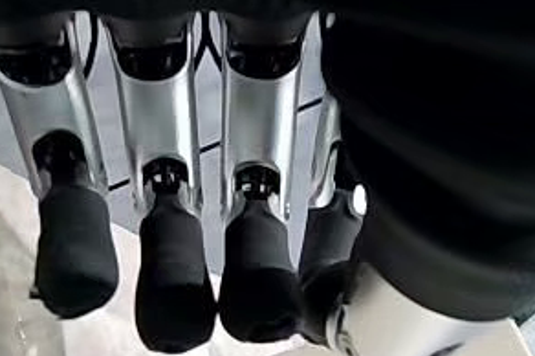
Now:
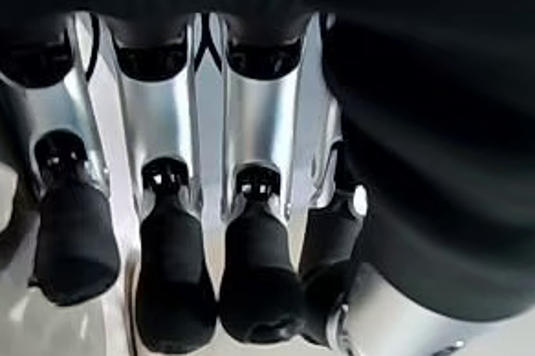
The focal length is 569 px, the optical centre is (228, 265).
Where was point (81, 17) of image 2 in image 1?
on the gripper
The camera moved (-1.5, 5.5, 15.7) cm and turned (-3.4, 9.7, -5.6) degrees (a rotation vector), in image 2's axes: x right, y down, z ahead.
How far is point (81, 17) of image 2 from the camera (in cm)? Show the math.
In image 1: it moves with the camera, so can't triangulate
Estimated depth ≈ 10.9 cm
